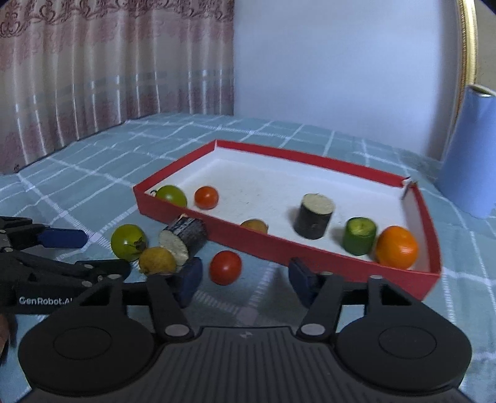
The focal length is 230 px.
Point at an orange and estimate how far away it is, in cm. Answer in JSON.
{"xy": [396, 248], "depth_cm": 16.8}
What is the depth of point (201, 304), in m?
0.161
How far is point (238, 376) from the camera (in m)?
0.040
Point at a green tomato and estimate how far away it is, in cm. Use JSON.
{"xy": [171, 193], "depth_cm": 23.4}
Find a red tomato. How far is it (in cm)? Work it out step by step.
Location: (224, 270)
Opposite edges: (225, 250), (225, 285)
Span in the image = 285 − 250 = 35 px
Physical span ≈ 2.7 cm
Depth = focal length × physical span ÷ span in the image = 230 × 2.7 ÷ 35 = 17.7 cm
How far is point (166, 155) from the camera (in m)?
0.409
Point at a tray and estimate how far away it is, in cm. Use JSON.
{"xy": [262, 182], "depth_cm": 31.6}
